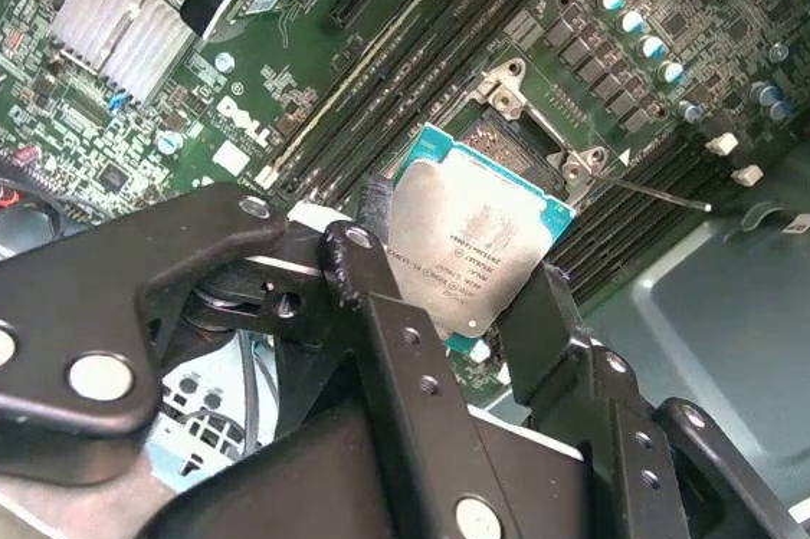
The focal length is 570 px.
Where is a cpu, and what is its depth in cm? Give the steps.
Location: (471, 243)
Endpoints: (390, 203), (524, 283)
Apparent size = sqrt((524 - 390)**2 + (283 - 203)**2) = 156 px
Physical size ~ 4.1 cm
Depth = focal length * physical size / apparent size = 570 * 4.1 / 156 = 15.0 cm
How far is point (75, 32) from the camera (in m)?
0.230
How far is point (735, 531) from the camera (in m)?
0.095
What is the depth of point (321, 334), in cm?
10.9
